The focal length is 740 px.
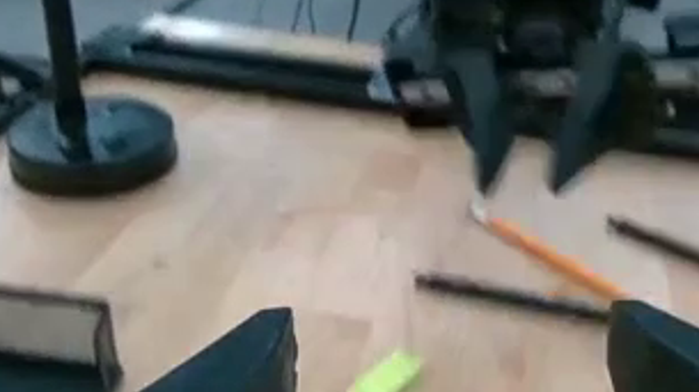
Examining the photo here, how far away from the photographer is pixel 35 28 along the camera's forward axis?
10.421 feet

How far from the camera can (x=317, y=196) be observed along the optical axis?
1.885ft

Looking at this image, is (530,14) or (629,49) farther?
(530,14)

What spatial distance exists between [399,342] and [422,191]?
0.177m

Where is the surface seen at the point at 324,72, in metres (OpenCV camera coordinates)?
(-0.024, -0.124, 0.747)

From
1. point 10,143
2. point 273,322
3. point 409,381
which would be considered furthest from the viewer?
point 10,143

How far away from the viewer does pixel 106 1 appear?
136.26 inches

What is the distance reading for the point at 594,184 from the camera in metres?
0.612

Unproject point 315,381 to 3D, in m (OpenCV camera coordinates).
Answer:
(-0.019, 0.103, 0.412)

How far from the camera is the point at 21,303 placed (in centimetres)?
38.8

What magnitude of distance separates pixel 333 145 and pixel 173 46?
243 mm

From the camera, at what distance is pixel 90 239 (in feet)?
1.690

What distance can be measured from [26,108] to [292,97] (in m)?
0.234

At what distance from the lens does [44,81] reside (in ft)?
2.207

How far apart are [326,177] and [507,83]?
9.15 inches

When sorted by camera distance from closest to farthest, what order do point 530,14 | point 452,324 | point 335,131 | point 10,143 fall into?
point 530,14
point 452,324
point 10,143
point 335,131

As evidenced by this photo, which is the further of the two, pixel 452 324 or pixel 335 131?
pixel 335 131

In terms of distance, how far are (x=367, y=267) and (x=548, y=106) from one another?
16.6 cm

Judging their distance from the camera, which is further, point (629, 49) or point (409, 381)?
point (409, 381)

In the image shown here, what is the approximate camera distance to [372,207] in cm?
56.5

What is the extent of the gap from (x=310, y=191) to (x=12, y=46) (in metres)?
2.833

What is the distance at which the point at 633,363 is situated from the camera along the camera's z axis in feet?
0.312

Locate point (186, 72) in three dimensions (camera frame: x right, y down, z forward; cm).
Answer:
(-15.8, -12.1, 73.4)
